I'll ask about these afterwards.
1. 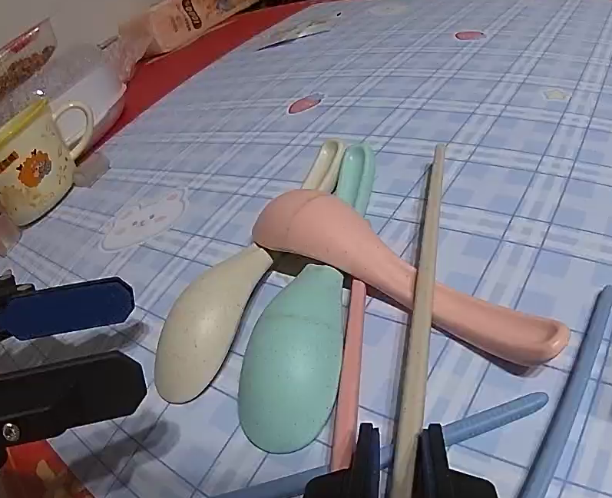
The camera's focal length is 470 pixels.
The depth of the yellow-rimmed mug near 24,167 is 34.6 cm.
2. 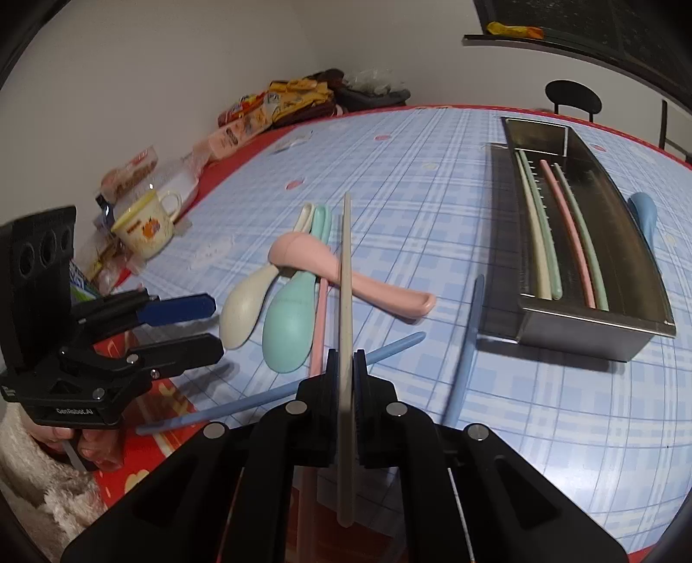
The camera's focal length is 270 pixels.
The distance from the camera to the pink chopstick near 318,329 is 15.5 cm.
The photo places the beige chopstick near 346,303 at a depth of 15.0 cm.
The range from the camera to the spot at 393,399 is 8.9 cm.
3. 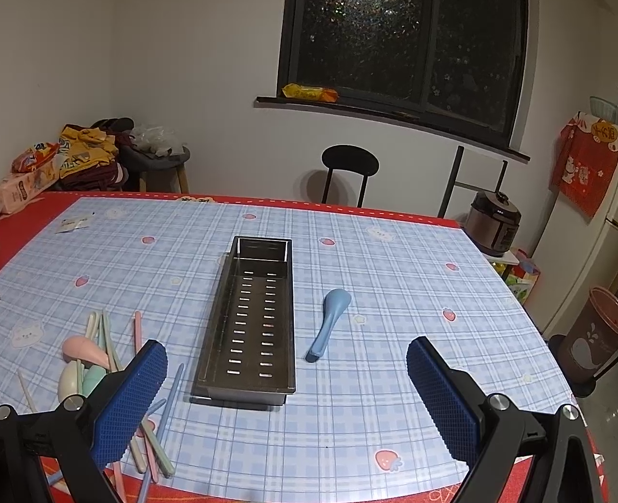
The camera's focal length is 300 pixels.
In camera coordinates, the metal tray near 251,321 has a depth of 38.9 cm.
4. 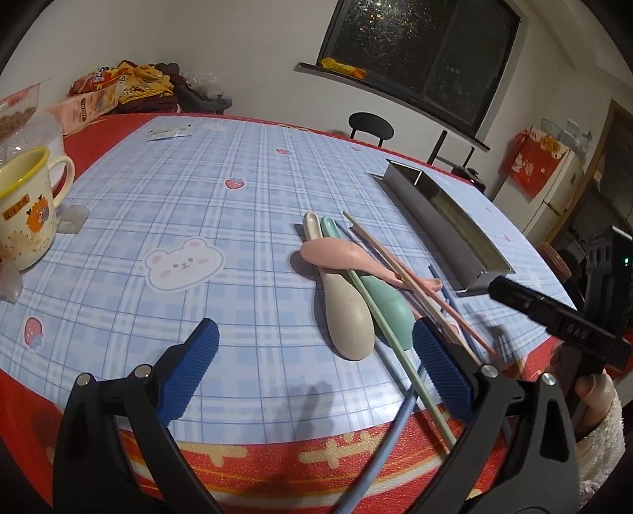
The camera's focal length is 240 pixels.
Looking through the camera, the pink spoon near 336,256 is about 19.8 cm away.
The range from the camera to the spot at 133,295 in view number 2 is 15.4 cm.
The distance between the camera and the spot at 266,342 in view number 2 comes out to 15.7 cm.
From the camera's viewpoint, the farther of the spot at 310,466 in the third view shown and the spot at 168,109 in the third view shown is the spot at 168,109 in the third view shown.
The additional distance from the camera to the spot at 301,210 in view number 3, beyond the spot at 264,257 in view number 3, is 19.1 cm.
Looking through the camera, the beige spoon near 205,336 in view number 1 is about 17.0 cm away.
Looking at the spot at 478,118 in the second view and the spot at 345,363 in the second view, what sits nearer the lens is the spot at 345,363 in the second view.
